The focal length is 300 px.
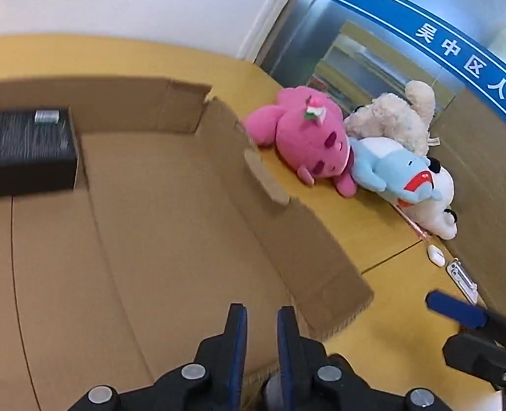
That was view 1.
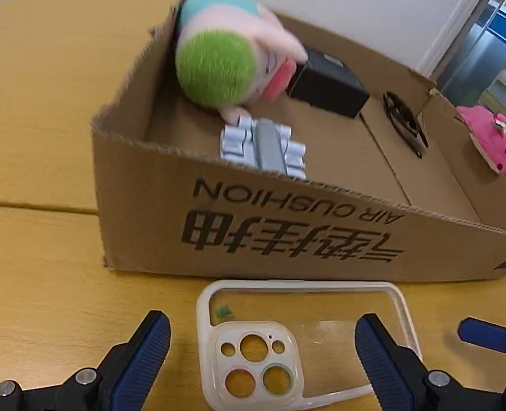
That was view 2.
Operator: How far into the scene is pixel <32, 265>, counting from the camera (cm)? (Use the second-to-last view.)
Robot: 20.1 centimeters
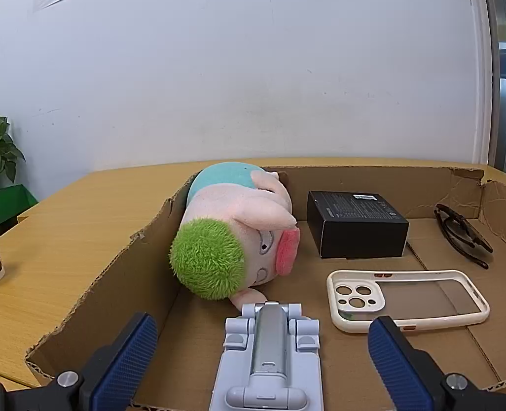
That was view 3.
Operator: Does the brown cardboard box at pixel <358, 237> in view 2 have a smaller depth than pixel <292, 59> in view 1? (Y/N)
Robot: Y
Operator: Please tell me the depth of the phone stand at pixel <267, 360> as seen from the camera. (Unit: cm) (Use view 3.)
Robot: 16.5 centimeters
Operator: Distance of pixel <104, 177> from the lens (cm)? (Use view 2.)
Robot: 9.8 centimeters
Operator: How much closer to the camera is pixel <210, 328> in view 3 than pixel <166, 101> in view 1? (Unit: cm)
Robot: 16.2 centimeters
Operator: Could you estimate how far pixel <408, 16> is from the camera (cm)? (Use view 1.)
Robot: 62.9 centimeters
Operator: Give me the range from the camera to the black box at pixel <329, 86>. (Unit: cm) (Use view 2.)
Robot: 33.5 centimeters
